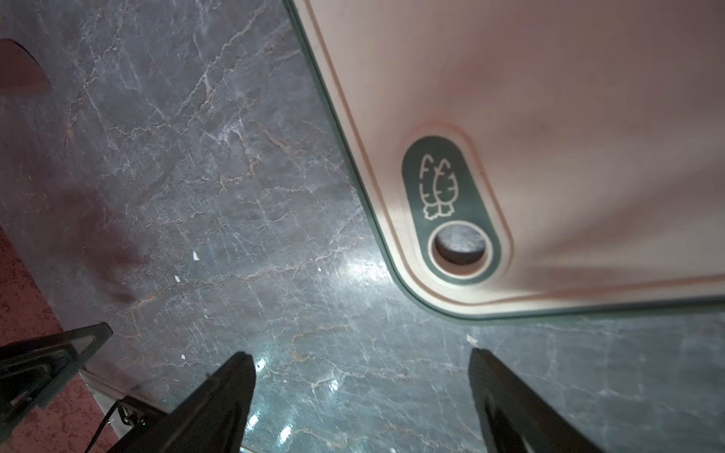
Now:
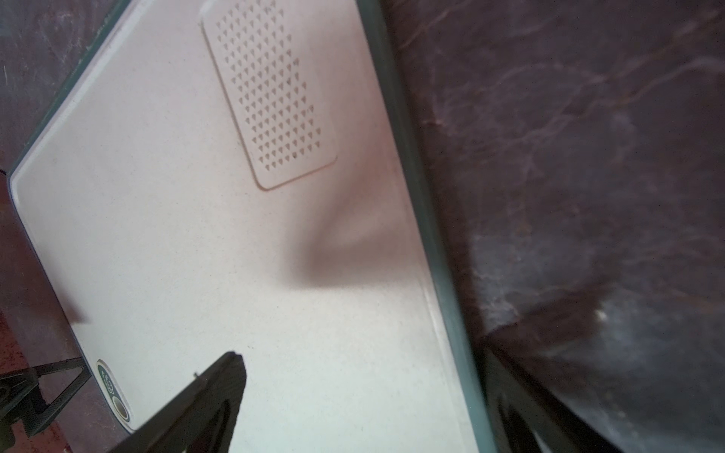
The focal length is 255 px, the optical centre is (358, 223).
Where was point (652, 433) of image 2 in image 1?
out of view
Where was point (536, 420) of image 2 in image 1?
on the gripper
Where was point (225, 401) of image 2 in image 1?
on the gripper
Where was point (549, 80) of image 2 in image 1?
out of view
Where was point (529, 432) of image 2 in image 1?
on the gripper
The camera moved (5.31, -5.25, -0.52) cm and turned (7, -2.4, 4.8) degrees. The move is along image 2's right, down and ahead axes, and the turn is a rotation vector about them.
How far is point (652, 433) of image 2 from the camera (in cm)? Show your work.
Same point in image 1: out of view, so can't triangulate
Depth ≈ 7.8 cm
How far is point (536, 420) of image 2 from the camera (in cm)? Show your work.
Same point in image 1: it moves with the camera, so can't triangulate
Depth ≈ 6.7 cm
